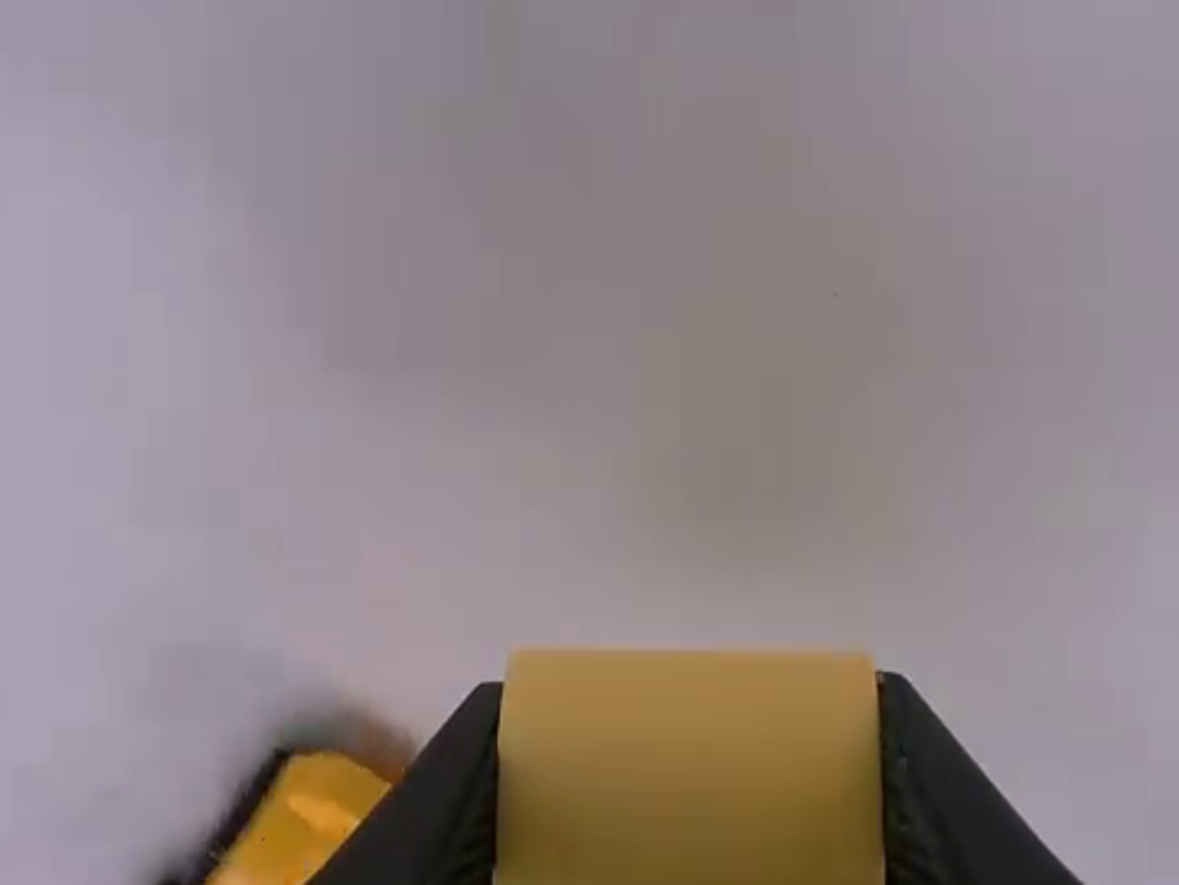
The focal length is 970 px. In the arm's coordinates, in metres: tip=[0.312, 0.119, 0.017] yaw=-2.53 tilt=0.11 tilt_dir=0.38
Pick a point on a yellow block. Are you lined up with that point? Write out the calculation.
Yellow block: pixel (692, 797)
Where the gripper would land: (686, 733)
Error right in the picture ≈ 0.002 m
Error up in the picture ≈ 0.008 m (as if seen from straight overhead; perspective puts the point's pixel below the landing spot)
Picture right, in the arm's axes = (cos(yaw), sin(yaw)) = (cos(-2.53), sin(-2.53)) = (-0.819, -0.574)
Picture up, in the arm's axes = (-sin(yaw), cos(yaw)) = (0.574, -0.819)
Move = error right × picture right + error up × picture up = 0.002 × (-0.819, -0.574) + 0.008 × (0.574, -0.819) = (0.003, -0.008) m
New position = tip + move = (0.312, 0.119) + (0.003, -0.008) = (0.315, 0.111) m
Length of the move = √(0.003² + (-0.008)²) = 0.009 m
Lined up (within 0.02 m)? 0.009 < 0.02, so yes
